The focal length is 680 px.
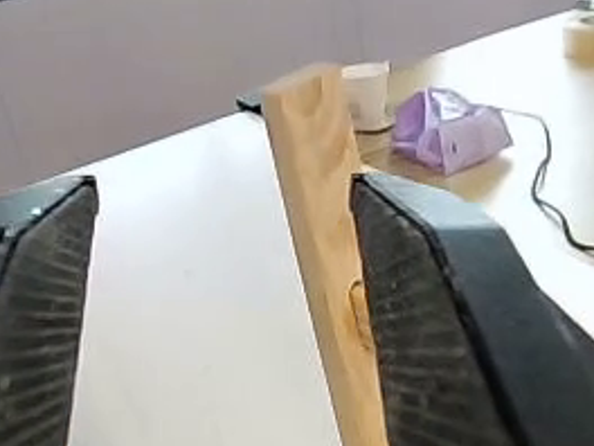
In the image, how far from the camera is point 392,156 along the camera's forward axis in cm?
84.5

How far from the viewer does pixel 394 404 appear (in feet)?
0.281

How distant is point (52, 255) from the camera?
0.256 feet

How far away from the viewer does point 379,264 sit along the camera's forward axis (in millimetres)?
91

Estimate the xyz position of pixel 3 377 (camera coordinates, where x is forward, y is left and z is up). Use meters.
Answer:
(0.065, 0.028, -0.015)

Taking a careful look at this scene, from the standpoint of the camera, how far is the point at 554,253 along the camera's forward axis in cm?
59.4

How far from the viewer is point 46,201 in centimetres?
8.1

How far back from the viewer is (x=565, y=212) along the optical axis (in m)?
0.662

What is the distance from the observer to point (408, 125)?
824 mm

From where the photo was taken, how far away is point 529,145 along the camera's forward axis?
811 mm
